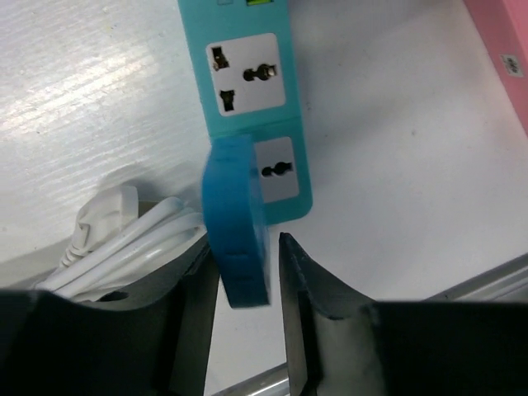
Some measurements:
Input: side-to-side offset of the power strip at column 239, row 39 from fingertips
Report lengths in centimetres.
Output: Left by 0.5 centimeters
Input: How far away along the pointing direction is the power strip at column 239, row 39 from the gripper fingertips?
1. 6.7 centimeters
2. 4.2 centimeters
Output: 1
